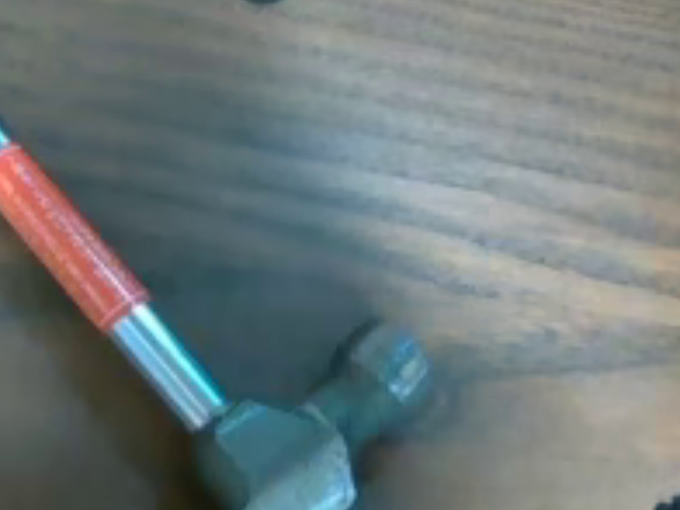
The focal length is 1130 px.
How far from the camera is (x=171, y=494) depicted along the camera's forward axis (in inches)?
7.10

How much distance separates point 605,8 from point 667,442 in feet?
0.281

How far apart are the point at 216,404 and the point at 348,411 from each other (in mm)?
21

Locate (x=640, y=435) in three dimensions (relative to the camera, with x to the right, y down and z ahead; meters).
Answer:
(0.049, 0.030, 0.206)

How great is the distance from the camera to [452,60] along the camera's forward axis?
0.223m

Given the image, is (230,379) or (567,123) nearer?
(230,379)

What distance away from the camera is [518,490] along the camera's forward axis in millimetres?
197

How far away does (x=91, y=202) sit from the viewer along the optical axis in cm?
19.2

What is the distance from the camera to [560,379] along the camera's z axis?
0.206 meters

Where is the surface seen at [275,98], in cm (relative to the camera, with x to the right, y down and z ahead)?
(-1.2, -2.9, 20.9)

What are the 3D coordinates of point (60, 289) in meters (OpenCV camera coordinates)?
(-0.047, 0.006, 0.186)

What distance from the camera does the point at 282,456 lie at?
0.561 feet

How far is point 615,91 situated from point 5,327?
0.125 metres

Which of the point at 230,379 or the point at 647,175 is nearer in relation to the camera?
the point at 230,379

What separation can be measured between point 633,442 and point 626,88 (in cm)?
6.9

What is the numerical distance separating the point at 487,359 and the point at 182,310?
0.053 meters

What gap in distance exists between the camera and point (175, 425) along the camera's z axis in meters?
0.184

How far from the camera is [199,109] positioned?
0.204m

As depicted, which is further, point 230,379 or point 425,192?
point 425,192

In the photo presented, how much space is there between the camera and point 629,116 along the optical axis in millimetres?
229

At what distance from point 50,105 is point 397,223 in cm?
6.5
